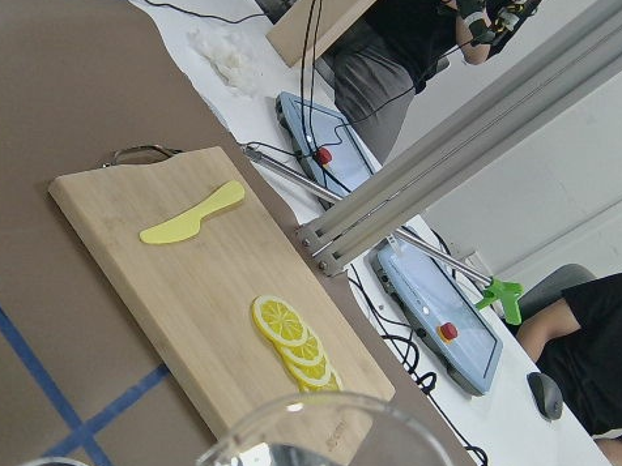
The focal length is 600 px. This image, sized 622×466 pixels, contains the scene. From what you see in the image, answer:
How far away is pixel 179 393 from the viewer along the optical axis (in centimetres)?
45.2

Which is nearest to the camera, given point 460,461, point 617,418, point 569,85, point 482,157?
point 569,85

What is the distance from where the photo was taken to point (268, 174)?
0.954 m

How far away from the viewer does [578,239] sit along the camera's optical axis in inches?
96.04

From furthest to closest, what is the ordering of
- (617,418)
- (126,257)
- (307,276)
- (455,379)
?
(617,418) > (455,379) > (307,276) > (126,257)

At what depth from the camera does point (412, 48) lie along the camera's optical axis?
1.607 meters

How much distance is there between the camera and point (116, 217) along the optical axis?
1.583 feet

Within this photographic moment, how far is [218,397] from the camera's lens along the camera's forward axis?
0.455 metres

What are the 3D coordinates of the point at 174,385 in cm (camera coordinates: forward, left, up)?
(45.3, 10.4, -11.6)

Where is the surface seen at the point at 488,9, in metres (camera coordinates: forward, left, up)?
(1.244, -0.355, 0.449)

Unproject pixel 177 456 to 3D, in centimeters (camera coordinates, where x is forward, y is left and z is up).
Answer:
(41.8, 9.4, -15.7)

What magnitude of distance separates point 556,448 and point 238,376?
929 millimetres

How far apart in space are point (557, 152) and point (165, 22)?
1.808 metres

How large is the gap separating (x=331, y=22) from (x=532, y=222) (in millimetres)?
1535

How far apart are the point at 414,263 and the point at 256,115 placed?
0.394 meters

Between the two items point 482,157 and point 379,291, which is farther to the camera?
point 379,291

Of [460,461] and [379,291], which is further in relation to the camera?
[379,291]

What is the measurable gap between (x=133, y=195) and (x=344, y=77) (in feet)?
3.806

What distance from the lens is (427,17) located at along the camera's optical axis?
61.09 inches

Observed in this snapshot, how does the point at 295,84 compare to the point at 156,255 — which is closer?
the point at 156,255

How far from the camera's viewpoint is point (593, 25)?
540 mm

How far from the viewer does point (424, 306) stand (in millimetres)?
1046

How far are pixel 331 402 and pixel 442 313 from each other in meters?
0.945
